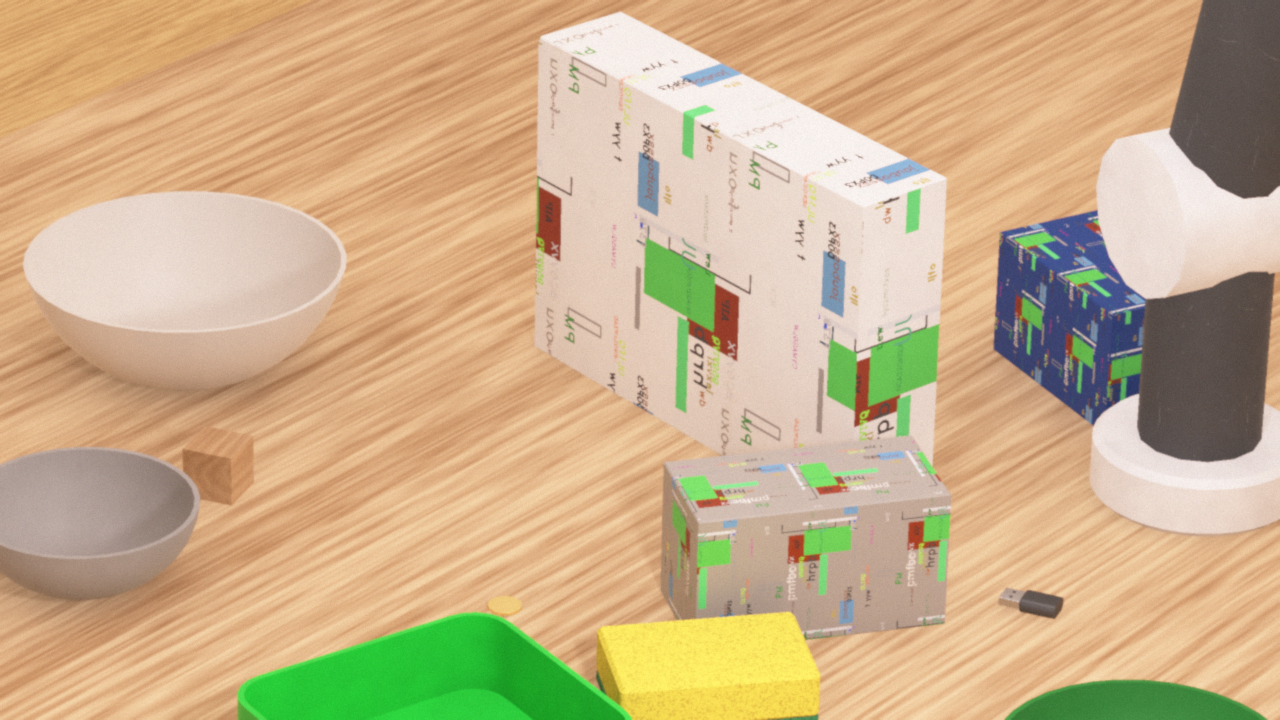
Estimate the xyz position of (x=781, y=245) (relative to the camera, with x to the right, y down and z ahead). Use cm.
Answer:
(7.6, -6.2, 304.5)

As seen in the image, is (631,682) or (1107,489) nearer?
(631,682)

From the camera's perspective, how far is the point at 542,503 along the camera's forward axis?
3089 mm

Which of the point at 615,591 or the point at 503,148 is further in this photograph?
the point at 503,148

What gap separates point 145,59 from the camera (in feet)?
17.398

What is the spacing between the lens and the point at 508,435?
3.159m

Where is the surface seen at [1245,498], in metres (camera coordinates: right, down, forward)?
(0.327, 0.075, 3.060)

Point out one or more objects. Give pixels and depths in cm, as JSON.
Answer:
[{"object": "sponge", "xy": [710, 669], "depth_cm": 287.0}, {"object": "plug", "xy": [1032, 602], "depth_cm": 298.6}]

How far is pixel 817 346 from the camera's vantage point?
304.5 centimetres

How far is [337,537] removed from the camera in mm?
3050

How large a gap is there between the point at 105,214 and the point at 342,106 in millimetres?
312

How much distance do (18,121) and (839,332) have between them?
7.415 feet

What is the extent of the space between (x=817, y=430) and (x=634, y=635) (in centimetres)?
21.9

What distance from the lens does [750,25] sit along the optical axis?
12.054 feet

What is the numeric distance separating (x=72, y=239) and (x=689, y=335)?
37.8 cm

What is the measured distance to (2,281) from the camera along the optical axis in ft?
10.886

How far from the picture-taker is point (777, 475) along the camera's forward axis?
2.958 metres

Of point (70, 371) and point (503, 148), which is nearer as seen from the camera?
point (70, 371)
